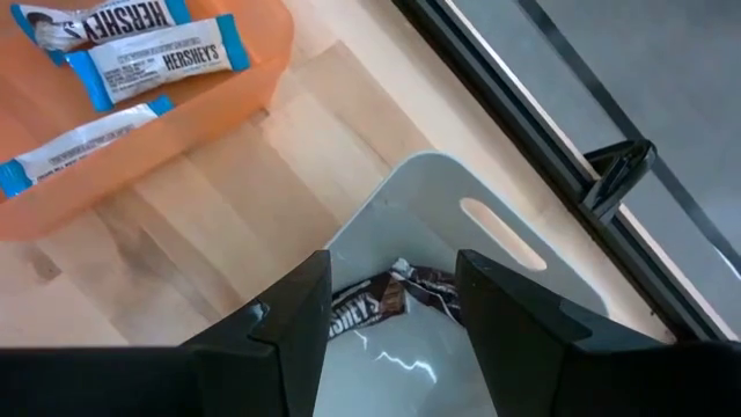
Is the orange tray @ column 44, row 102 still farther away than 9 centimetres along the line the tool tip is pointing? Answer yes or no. yes
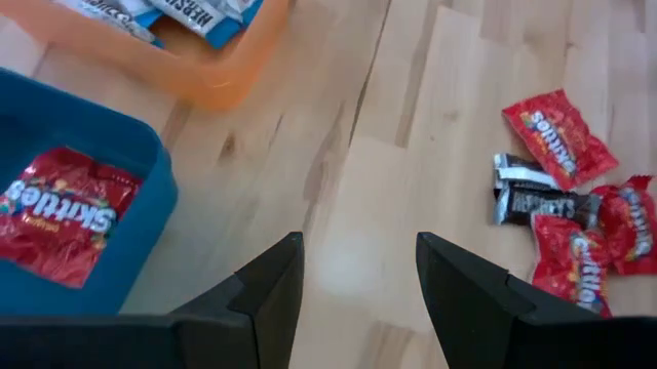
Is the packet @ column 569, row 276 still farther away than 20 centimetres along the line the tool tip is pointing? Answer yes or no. no
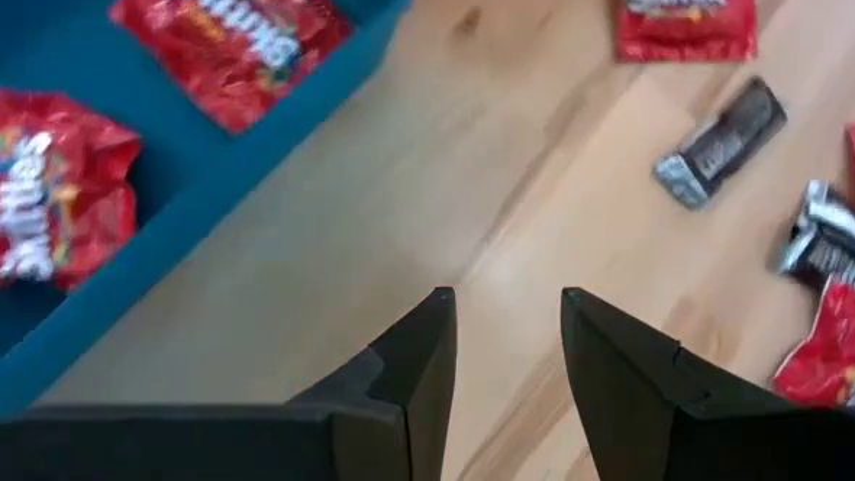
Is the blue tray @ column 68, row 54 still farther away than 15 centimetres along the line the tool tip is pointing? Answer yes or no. no
